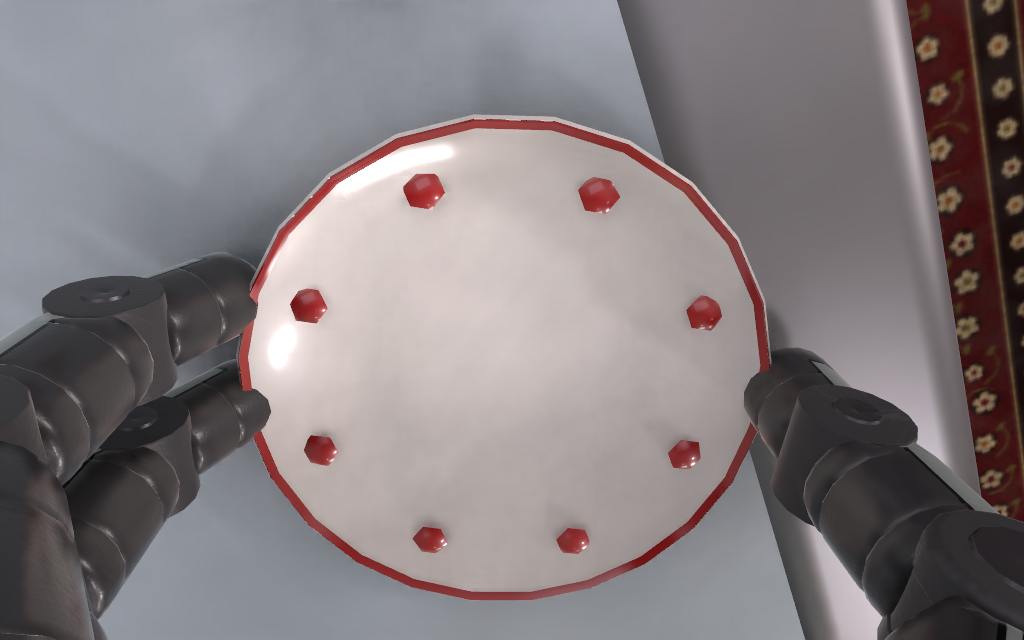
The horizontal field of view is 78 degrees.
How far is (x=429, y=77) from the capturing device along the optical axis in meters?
0.117

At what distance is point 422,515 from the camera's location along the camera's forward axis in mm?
140

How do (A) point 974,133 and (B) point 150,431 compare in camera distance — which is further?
(A) point 974,133

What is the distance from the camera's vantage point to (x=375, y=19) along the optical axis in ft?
0.372

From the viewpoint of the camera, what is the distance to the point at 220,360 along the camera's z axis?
0.444 ft

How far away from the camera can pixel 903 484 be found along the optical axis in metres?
0.087

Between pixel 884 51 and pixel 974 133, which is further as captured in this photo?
pixel 974 133

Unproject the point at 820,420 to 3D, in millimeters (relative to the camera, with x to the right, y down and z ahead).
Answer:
(49, 16, 101)

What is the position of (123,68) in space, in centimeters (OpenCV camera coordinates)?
(-7.1, -4.6, 11.5)

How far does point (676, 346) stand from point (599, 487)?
0.121 feet

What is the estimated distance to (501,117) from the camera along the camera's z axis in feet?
0.347

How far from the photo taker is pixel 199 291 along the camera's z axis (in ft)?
0.348

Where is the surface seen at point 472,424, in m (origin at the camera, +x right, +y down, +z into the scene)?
(-0.009, 0.023, 0.138)

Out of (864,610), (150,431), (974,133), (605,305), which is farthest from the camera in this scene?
(974,133)

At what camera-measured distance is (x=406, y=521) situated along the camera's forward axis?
0.139 m

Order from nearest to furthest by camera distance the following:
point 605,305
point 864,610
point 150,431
1. point 150,431
2. point 605,305
3. point 864,610

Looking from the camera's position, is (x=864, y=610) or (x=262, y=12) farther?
(x=864, y=610)

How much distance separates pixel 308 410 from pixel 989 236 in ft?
2.513

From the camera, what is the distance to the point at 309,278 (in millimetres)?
118

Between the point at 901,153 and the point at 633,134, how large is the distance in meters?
0.053

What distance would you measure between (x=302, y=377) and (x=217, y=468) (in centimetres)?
3.8

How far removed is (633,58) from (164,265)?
0.101m

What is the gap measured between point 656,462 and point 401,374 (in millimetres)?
58
